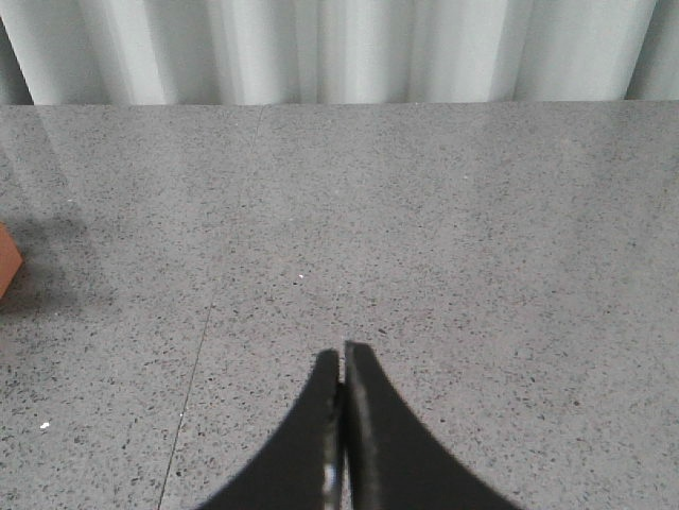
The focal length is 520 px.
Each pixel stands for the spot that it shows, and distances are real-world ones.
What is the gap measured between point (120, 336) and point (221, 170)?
0.21 meters

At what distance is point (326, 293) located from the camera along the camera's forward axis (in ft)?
1.27

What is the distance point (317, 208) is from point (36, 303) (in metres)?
0.23

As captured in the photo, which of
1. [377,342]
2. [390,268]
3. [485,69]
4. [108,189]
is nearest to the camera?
[377,342]

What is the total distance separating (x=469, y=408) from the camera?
315 mm

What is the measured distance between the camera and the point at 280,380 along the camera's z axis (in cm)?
33.0

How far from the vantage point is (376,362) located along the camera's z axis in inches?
4.15

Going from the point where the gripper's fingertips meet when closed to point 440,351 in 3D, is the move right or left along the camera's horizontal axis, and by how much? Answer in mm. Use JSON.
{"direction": "right", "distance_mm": 66}

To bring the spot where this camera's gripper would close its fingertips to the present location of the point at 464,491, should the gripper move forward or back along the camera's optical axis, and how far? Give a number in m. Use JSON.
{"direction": "back", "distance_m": 0.053}

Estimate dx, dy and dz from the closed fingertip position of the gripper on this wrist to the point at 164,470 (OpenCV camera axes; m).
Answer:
(-0.096, 0.092, 0.171)

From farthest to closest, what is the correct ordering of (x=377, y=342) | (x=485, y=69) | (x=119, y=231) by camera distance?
(x=485, y=69) → (x=119, y=231) → (x=377, y=342)

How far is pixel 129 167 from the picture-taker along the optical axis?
0.53 meters

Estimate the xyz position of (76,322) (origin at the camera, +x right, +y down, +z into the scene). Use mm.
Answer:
(-181, 56, 369)

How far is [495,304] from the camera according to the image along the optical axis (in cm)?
37.9

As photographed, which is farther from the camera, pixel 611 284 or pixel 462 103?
pixel 462 103

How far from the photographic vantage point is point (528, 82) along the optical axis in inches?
26.35

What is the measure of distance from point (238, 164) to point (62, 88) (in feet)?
0.90

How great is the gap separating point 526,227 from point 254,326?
0.807ft

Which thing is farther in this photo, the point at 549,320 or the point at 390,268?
the point at 390,268

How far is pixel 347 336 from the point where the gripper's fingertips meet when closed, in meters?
0.24

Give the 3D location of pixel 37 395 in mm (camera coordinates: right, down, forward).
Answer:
(-183, 94, 324)

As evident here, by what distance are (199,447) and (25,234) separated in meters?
0.27

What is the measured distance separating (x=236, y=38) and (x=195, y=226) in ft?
0.89

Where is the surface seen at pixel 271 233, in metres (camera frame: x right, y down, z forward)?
(-0.055, -0.008, 0.443)

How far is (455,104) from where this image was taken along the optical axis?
63.1cm

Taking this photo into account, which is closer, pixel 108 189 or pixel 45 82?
pixel 108 189

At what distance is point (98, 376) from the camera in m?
0.33
